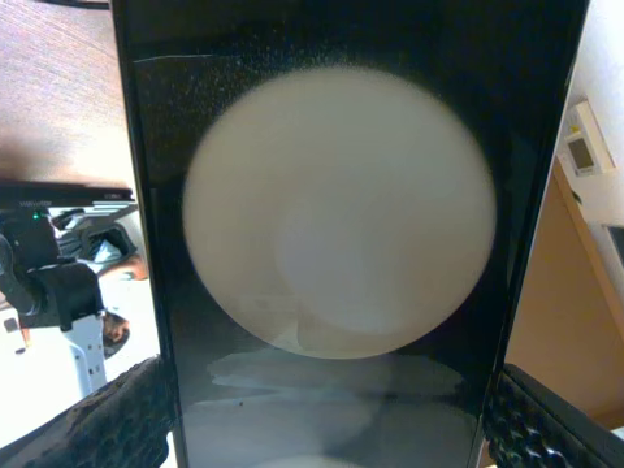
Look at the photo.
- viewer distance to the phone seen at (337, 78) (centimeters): 6.9
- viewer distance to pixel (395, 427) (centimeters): 9.4
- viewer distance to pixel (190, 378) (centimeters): 9.1
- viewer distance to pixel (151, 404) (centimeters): 8.3
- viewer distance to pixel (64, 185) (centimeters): 56.5
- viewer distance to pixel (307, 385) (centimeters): 9.1
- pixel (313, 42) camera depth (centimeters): 6.7
